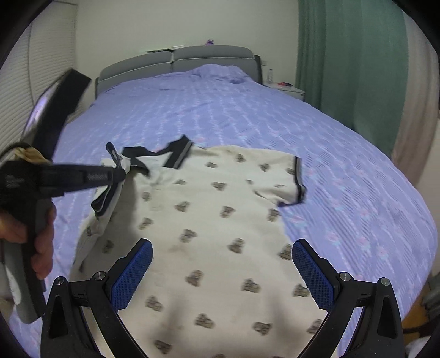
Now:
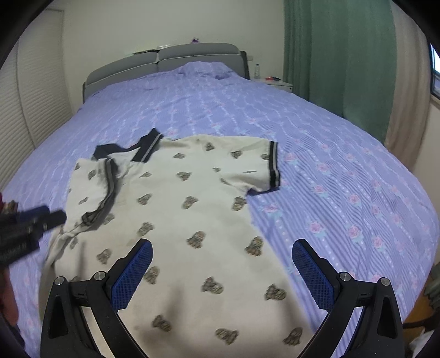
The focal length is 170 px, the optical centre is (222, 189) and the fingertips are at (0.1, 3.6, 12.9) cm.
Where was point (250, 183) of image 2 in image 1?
[280, 196]
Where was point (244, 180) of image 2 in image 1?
[275, 193]
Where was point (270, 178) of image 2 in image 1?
[297, 192]
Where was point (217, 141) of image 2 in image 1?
[247, 154]
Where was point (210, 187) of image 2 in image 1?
[245, 199]
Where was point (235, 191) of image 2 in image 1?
[268, 203]
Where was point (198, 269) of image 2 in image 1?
[238, 272]
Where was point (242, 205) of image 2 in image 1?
[275, 216]
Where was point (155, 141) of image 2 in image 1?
[186, 148]
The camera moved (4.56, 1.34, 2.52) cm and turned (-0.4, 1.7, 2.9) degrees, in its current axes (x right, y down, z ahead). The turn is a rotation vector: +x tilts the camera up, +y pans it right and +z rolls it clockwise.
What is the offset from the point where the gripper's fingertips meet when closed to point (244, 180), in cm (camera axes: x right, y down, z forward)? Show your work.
Same point in image 1: (275, 193)
Lens distortion: small
With the camera's turn undone = (275, 193) rotated by (0.4, -1.7, -2.9) degrees = (270, 189)
Parallax in x = 270 - 244 = 26 px
Pixels from centre = 270 - 222 = 48 px
Depth = (focal length · move right - pixels from centre · move ahead) / parallax = (170 · 4.56 - 48 · 2.52) / 26 = (775.2 - 120.96) / 26 = 654.24 / 26 = 25.2 cm
Right of the camera = (x - centre x) · depth / focal length = (244 - 222) · 25.2 / 170 = 3.3 cm
Down from the camera = (y - centre y) · depth / focal length = (180 - 189) · 25.2 / 170 = -1.3 cm
From the fingertips = (right, down, depth) - fingertips = (3.3, -1.3, 25.2) - (0.1, 3.6, 12.9) = (3.2, -4.9, 12.3) cm
Is that point where the fingertips would close? no
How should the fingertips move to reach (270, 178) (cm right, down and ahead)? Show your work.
Same point in image 1: (297, 192)
Lens distortion: too large to triangulate
Depth ≈ 23.2 cm
Right of the camera ≈ 6.8 cm
Down from the camera ≈ -1.6 cm
From the fingertips = (right, down, depth) - fingertips = (6.8, -1.6, 23.2) - (0.1, 3.6, 12.9) = (6.7, -5.2, 10.3) cm
Is that point where the fingertips would close? no
